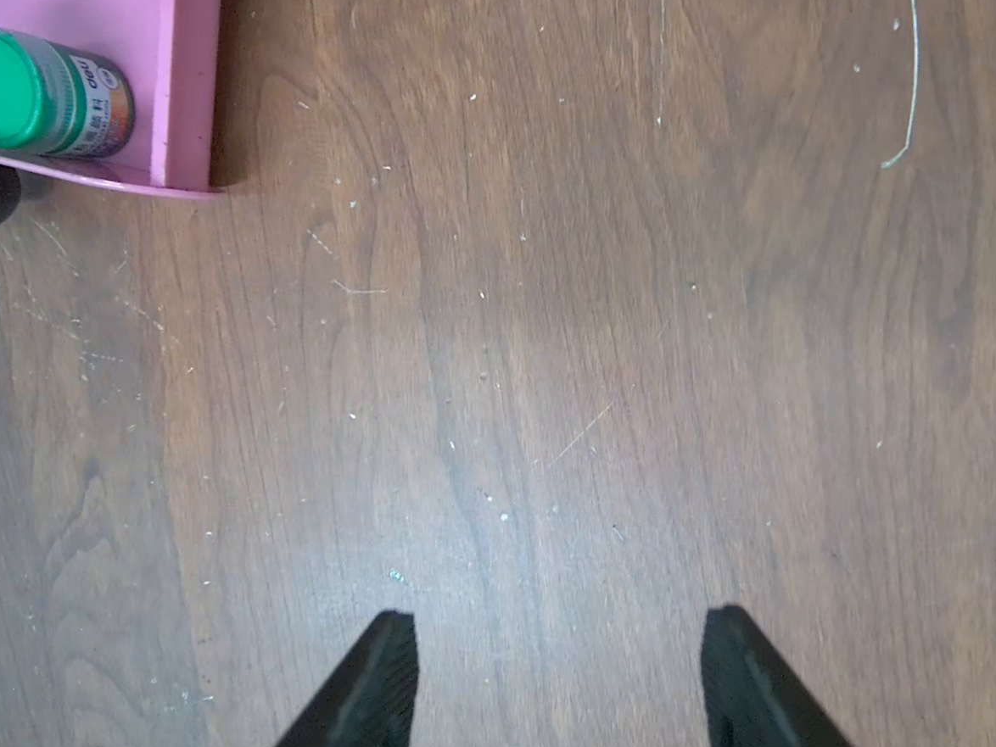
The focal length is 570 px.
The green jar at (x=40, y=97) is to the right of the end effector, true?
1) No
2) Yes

1

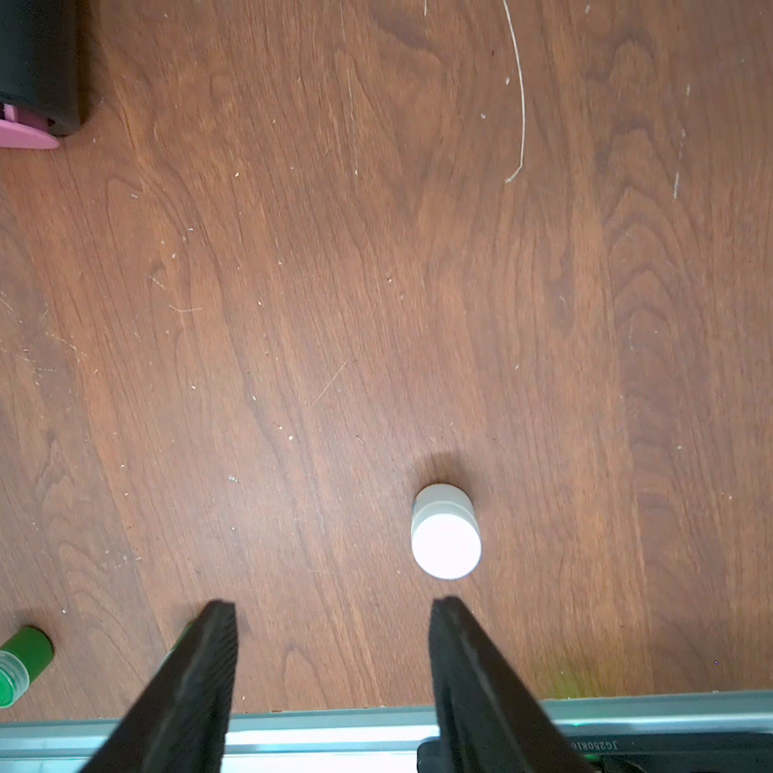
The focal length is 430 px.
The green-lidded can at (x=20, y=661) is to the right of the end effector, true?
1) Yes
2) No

2

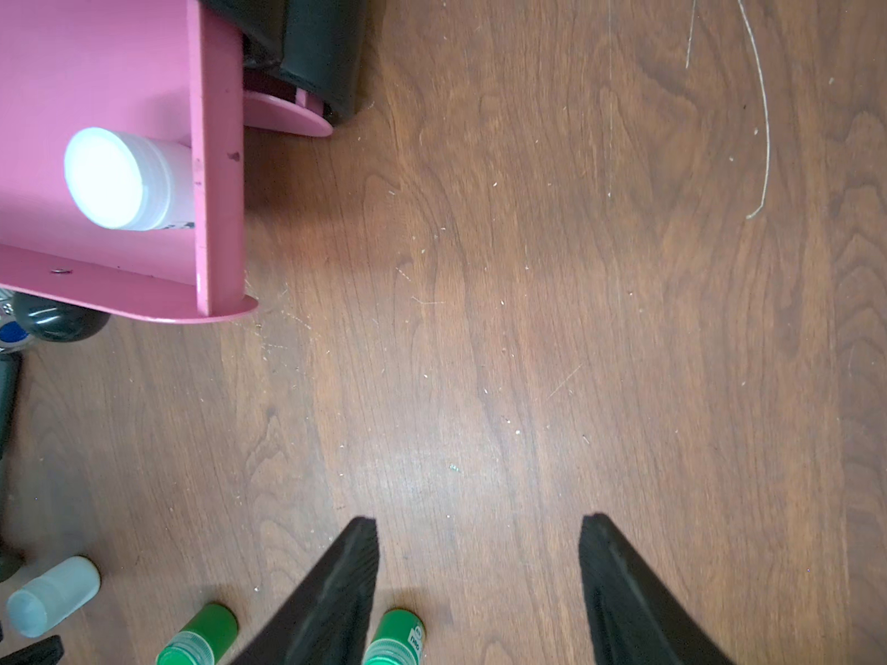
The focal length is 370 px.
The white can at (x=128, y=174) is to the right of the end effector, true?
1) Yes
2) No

2

